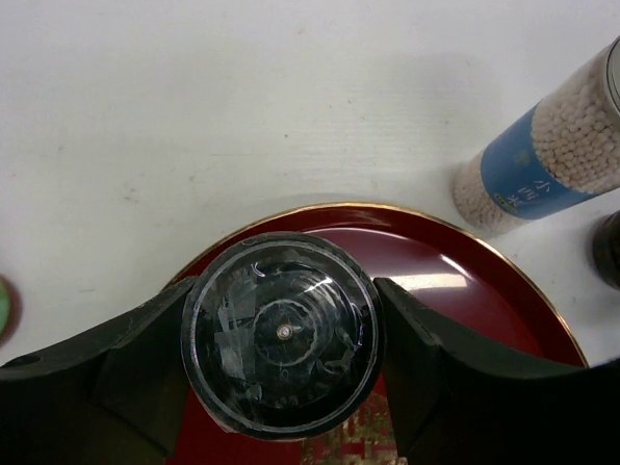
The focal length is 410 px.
Input: Which has the larger depth value, the point at column 157, row 428 or the point at column 498, row 318?
Output: the point at column 498, row 318
Input: Which has the larger depth value, the point at column 421, row 370 or the point at column 351, row 438?
Output: the point at column 351, row 438
Input: Less than 200 millimetres between the lens and the point at column 216, row 210?
Output: no
Input: How far does the point at column 200, row 207 lie from the point of view of this shot?
Output: 274 millimetres
Input: Can you tell how far the point at column 75, row 233 is from the camera?
Output: 261 millimetres
Input: Roughly how far is the point at column 498, row 318 from the point at column 75, row 233 in the actual scene?
Output: 288 millimetres
